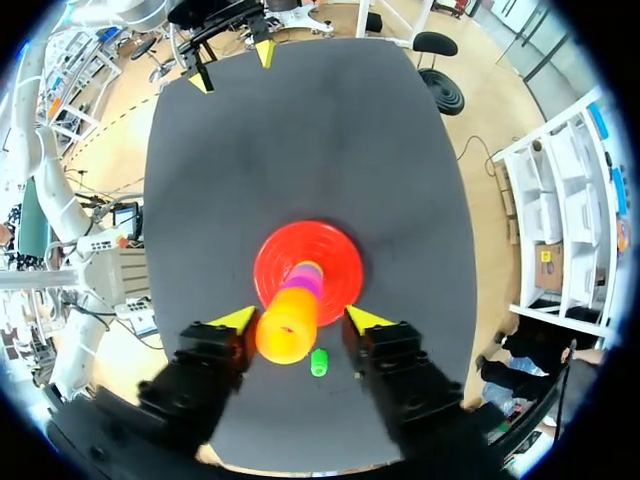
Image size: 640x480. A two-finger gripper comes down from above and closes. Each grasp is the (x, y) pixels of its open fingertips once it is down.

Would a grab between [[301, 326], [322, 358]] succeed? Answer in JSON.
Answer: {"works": false, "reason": "finger_hits_object"}

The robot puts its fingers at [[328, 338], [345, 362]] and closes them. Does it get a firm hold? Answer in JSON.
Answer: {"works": false, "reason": "misses"}

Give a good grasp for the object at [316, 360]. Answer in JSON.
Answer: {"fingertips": [[305, 359], [333, 360]]}

